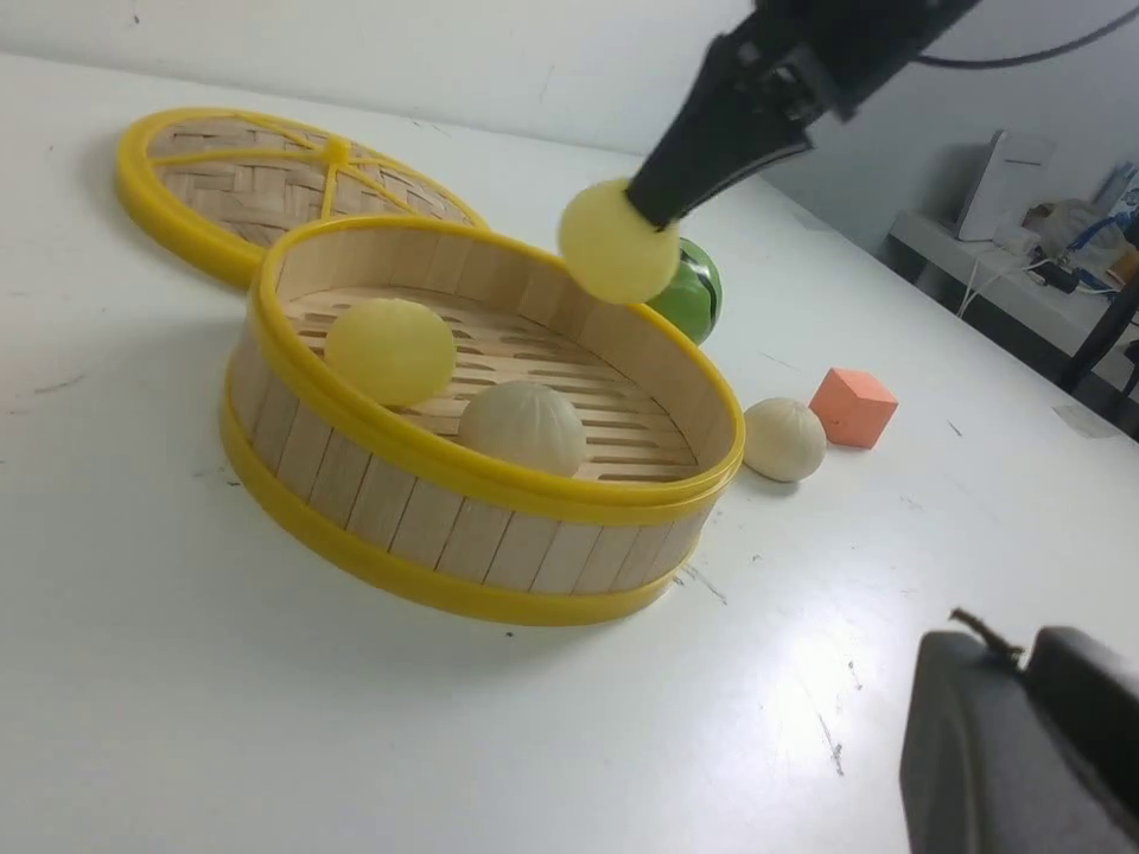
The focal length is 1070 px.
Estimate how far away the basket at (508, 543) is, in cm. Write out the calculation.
True size ≈ 20.0 cm
Opposite edges: (243, 329), (704, 521)
Apparent size = √((704 - 243)² + (521 - 329)²) = 499 px
Distance from the camera = focal length × true size / apparent size = 1070 × 20.0 / 499 = 42.9 cm
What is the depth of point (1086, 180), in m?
1.79
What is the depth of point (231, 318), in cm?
51.9
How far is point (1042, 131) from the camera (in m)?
1.58
